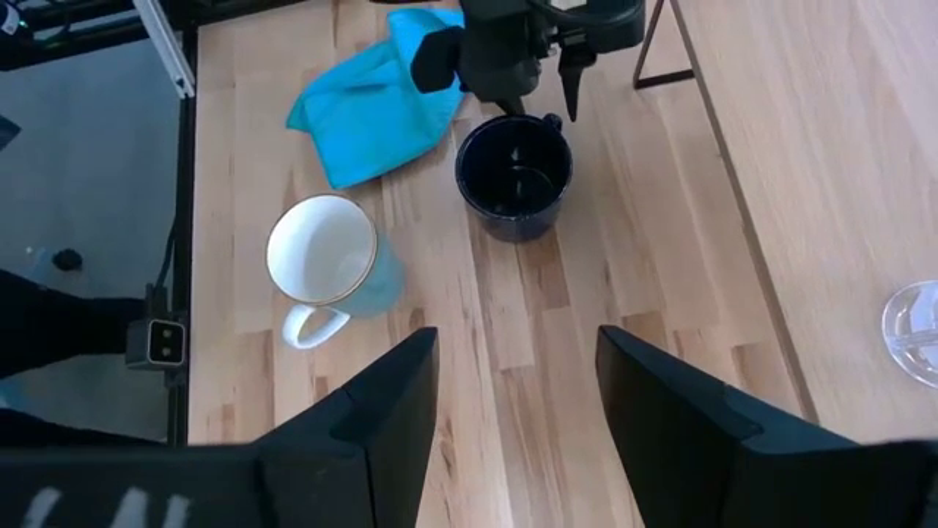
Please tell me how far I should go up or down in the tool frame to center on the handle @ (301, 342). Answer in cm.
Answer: 15.0cm down
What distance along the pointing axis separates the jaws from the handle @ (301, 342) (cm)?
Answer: 26.1cm
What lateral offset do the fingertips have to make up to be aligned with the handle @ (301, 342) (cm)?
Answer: 16.3cm left
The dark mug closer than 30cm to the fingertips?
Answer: No
